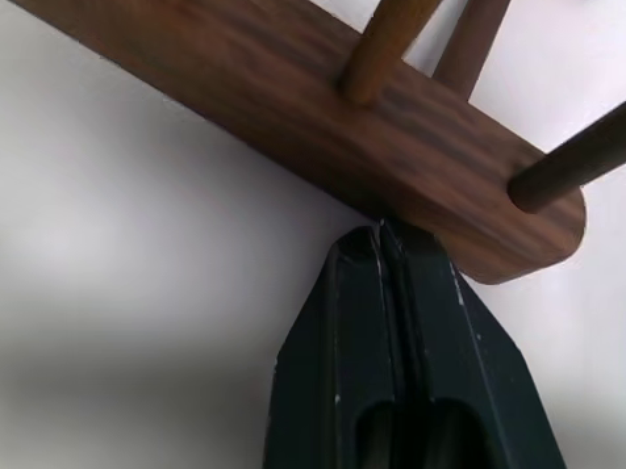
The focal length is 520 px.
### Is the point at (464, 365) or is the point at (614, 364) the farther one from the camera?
The point at (614, 364).

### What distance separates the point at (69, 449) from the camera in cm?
7.9 cm.

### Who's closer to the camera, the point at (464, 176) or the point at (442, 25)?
The point at (464, 176).

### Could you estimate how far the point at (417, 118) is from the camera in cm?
8.9 cm.

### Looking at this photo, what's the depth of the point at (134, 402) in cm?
8.3 cm.

